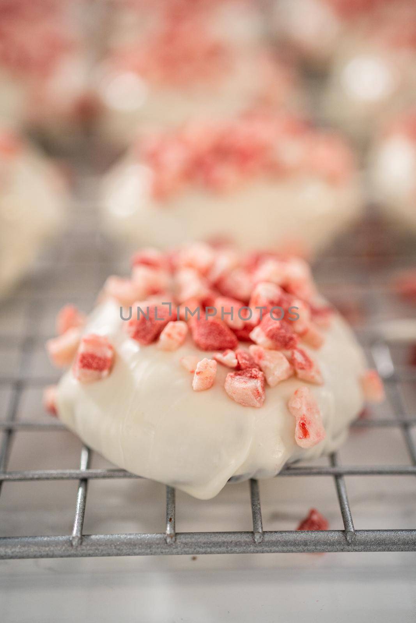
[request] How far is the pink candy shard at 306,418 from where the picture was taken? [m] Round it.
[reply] I'd say 0.12 meters.
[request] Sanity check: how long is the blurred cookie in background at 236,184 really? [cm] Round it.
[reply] I'd say 5 centimeters.
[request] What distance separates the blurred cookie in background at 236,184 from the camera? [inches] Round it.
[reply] I'd say 7 inches.
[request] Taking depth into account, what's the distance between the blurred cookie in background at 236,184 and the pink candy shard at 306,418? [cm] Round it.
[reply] Straight line: 7 centimeters.
